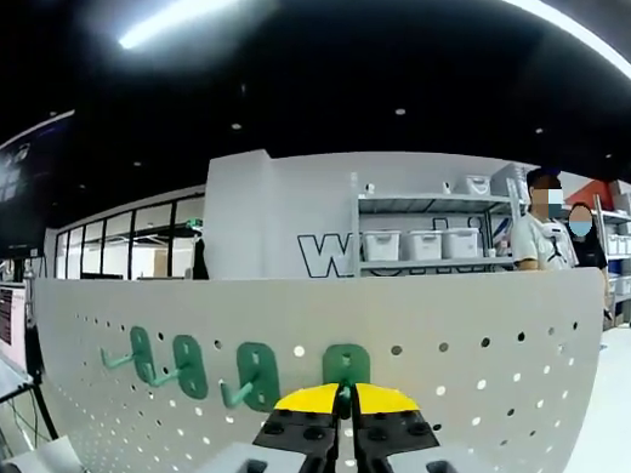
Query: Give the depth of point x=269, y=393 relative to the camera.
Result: 12 cm
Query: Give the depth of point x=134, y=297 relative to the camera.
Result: 15 cm
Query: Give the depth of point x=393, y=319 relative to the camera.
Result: 12 cm
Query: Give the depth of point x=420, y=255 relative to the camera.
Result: 198 cm
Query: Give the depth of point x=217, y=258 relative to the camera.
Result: 258 cm
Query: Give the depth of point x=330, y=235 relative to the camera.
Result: 262 cm
